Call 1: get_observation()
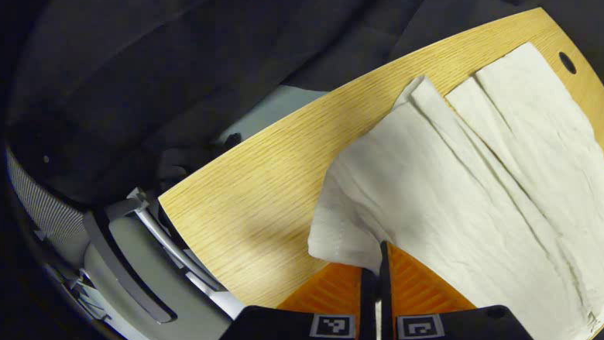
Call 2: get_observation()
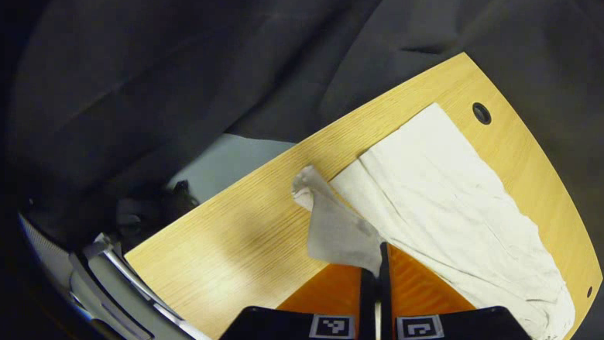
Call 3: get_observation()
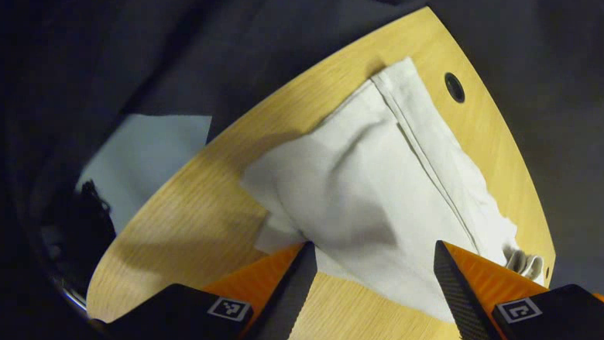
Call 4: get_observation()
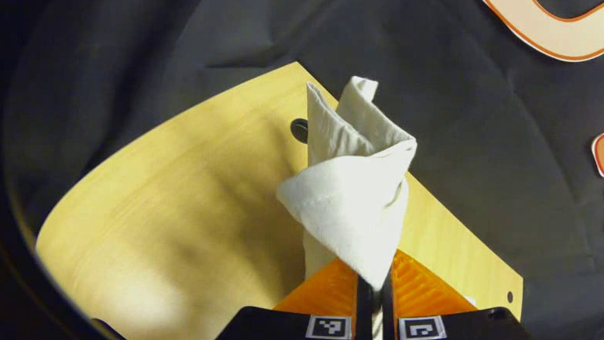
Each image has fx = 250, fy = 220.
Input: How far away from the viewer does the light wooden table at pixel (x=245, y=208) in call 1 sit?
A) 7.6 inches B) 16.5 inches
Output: A
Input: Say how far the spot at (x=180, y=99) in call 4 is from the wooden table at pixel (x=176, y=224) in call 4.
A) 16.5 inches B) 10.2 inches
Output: A
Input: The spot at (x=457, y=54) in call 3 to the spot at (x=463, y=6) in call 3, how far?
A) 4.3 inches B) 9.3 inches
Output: A
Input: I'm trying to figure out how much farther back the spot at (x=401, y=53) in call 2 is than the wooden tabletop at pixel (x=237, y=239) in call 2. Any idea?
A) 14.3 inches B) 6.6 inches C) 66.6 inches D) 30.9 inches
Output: B
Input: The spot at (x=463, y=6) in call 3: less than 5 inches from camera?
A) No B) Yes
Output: A
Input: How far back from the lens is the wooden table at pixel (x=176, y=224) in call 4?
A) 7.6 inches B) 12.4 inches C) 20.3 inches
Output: B
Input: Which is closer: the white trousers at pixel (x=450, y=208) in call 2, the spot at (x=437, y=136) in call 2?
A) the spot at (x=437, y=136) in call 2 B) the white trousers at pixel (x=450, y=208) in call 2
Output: B
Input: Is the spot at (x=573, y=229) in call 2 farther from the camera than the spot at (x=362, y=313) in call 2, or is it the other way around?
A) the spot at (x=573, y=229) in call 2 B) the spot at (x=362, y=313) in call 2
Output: A
